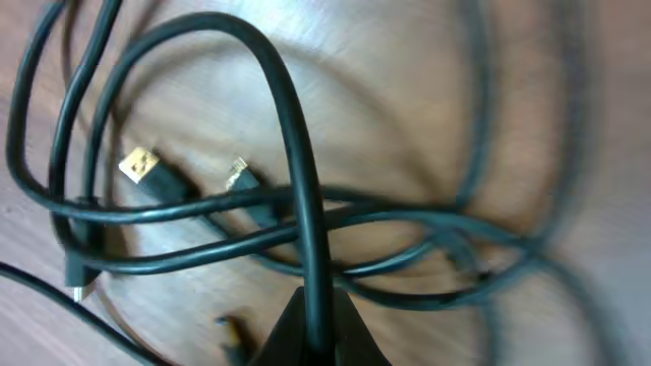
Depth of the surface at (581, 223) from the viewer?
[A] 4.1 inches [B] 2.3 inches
A
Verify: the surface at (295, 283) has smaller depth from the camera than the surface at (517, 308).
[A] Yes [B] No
B
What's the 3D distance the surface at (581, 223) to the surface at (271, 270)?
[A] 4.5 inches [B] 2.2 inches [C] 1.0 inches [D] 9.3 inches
A
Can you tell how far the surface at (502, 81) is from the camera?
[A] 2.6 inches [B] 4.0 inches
B
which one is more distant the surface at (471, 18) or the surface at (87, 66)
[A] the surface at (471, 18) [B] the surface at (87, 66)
B
